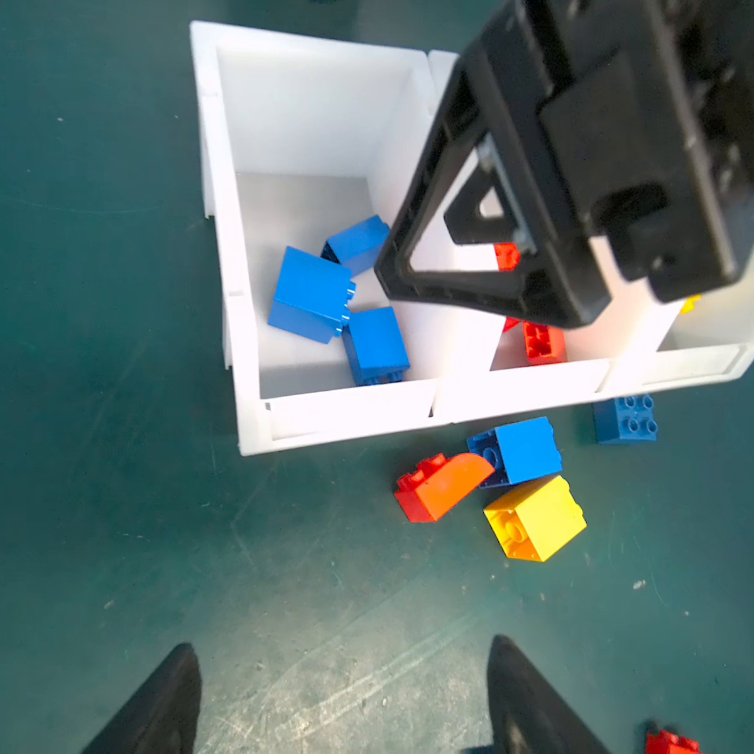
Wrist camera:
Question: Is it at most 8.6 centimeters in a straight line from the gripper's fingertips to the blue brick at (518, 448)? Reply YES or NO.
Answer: NO.

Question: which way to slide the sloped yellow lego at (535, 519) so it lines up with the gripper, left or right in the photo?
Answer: Left.

